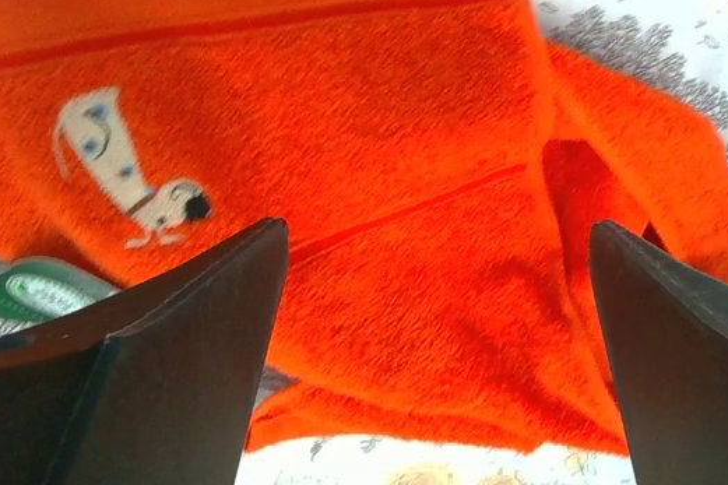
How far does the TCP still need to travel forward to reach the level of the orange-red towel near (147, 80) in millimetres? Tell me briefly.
44 millimetres more.
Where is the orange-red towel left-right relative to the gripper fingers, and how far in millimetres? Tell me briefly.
From here, 83 millimetres to the left.
